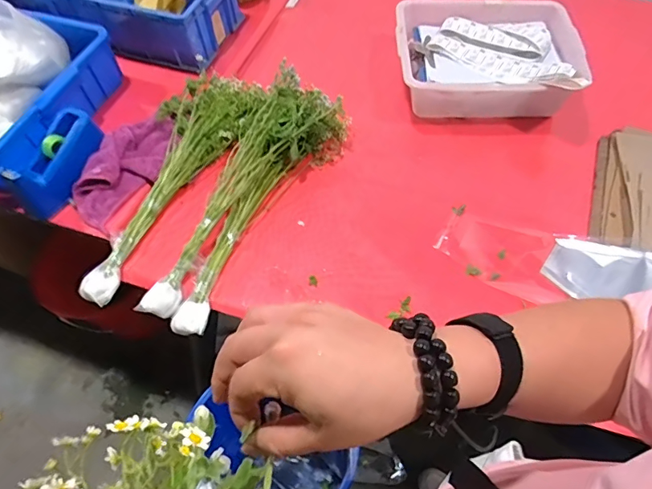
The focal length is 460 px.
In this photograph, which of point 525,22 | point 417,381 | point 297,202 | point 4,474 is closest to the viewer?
point 417,381

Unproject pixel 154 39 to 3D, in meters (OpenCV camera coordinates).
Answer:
(-0.387, -0.466, 1.132)

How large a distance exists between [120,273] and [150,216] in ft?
0.412

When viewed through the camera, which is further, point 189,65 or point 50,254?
point 50,254

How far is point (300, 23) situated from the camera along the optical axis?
1.281 meters

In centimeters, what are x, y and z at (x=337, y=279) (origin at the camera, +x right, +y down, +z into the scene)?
(2.3, 6.5, 86.1)

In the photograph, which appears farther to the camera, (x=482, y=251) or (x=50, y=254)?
(x=50, y=254)

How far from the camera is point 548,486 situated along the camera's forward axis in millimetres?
341

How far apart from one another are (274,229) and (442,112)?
1.560ft

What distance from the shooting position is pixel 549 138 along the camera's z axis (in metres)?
1.022

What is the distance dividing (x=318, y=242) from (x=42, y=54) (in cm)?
72.8

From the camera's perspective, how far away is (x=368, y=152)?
1048 mm

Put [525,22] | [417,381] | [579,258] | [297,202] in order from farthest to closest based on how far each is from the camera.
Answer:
[525,22] → [297,202] → [579,258] → [417,381]

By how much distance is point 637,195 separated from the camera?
0.881 metres

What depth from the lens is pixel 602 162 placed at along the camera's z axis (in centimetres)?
96.7

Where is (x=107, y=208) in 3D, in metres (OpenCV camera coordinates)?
(-0.415, -0.067, 0.943)

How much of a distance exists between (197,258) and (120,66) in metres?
0.584

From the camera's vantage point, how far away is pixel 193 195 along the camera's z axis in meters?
0.973

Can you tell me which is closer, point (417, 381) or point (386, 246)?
point (417, 381)

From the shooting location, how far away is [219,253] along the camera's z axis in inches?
34.37

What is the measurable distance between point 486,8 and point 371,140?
420 mm

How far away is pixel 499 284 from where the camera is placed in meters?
0.831

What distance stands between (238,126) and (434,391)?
86.0cm
